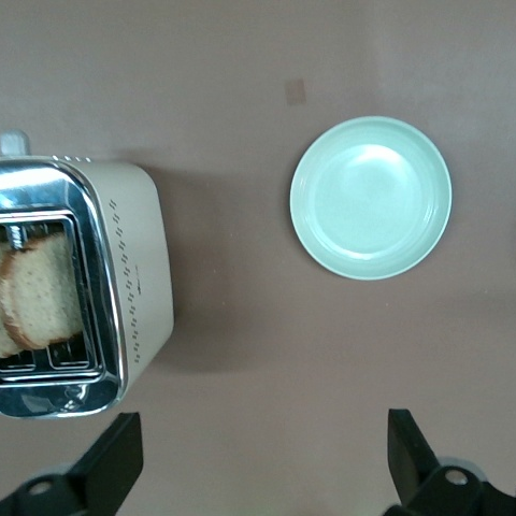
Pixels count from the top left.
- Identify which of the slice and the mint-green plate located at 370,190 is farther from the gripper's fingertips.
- The mint-green plate
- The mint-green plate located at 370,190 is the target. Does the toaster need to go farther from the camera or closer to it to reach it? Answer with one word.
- Farther
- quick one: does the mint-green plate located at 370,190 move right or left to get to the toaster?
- Left
